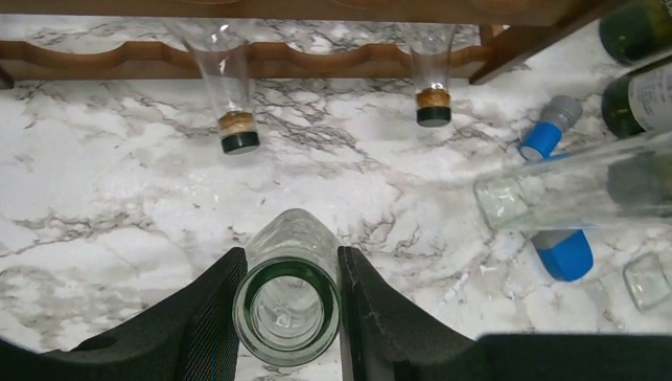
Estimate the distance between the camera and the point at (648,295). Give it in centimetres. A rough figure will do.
Approximately 48 centimetres.
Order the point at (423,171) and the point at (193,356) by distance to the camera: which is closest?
The point at (193,356) is in front.
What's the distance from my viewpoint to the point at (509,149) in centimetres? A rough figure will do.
The point at (509,149) sits about 45 centimetres away.
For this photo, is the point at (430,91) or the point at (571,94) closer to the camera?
Pretty sure it's the point at (430,91).
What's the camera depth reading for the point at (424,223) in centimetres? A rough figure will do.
Its depth is about 42 centimetres.
